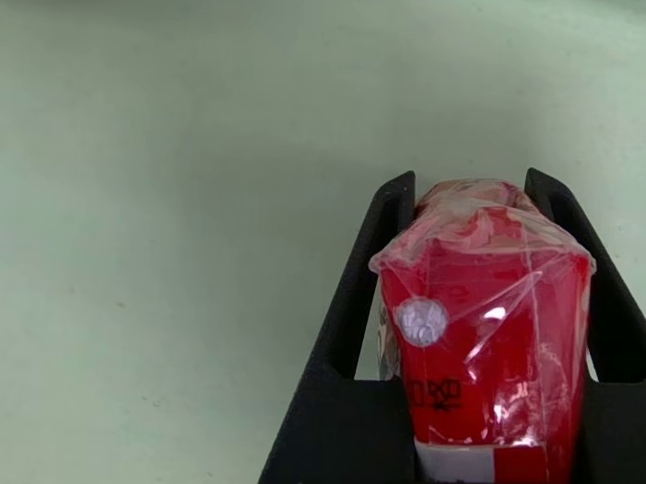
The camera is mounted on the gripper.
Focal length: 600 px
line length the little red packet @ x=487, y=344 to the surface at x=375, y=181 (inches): 3.9
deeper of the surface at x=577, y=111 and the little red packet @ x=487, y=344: surface at x=577, y=111
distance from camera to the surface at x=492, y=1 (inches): 5.8
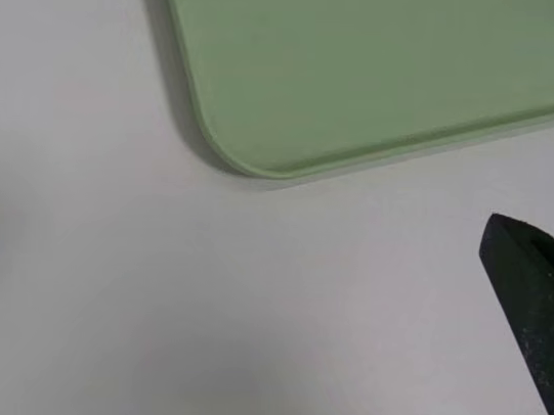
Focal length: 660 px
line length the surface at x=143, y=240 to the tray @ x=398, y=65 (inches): 5.6
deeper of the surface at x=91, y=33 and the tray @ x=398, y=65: tray @ x=398, y=65
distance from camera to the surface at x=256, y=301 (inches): 10.8
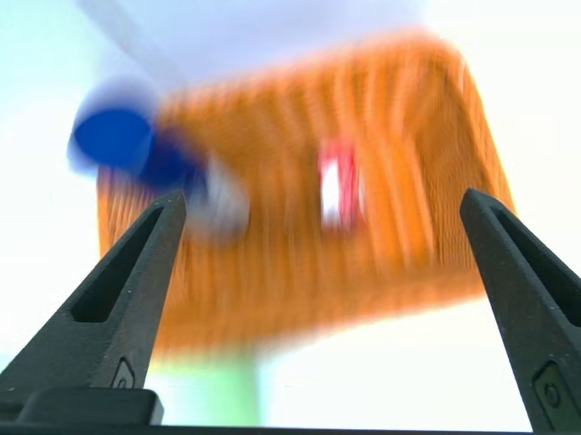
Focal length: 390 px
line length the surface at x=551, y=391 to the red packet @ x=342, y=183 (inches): 7.5
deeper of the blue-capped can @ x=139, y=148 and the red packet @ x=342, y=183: red packet
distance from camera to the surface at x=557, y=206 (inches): 12.5
